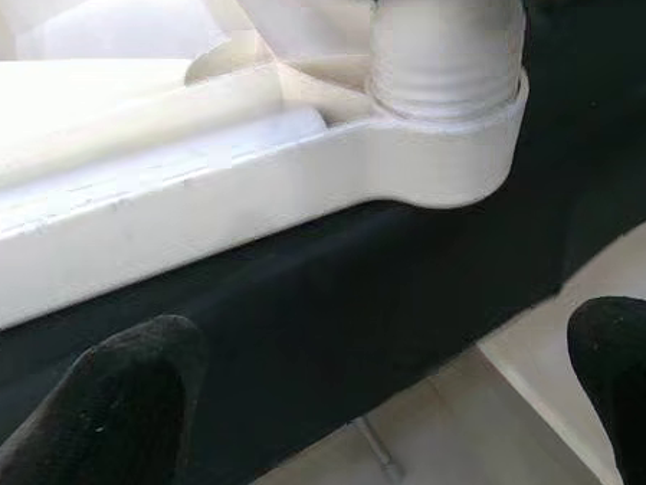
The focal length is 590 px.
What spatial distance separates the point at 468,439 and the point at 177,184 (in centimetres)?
77.2

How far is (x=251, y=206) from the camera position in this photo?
197 millimetres

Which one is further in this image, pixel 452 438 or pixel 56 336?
pixel 452 438

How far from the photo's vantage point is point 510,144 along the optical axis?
0.672 feet

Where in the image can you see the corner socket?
(446, 102)

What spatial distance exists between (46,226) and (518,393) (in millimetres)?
820

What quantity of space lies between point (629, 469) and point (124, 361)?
7.1 centimetres

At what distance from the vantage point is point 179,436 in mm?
85

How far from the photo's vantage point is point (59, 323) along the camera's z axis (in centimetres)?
19.6

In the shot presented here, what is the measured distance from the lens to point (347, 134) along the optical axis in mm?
193

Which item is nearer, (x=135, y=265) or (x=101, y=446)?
(x=101, y=446)

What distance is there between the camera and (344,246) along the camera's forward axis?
20.8cm

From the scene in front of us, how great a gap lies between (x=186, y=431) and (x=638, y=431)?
0.065 metres

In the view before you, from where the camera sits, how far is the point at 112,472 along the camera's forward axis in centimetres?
6.6

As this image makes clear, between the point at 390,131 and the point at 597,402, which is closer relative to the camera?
the point at 597,402

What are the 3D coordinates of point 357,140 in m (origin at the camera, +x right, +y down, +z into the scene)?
(0.012, -0.034, 0.195)

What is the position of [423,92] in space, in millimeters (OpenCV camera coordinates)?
(32, -47, 183)

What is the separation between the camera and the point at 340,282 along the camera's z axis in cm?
21.7
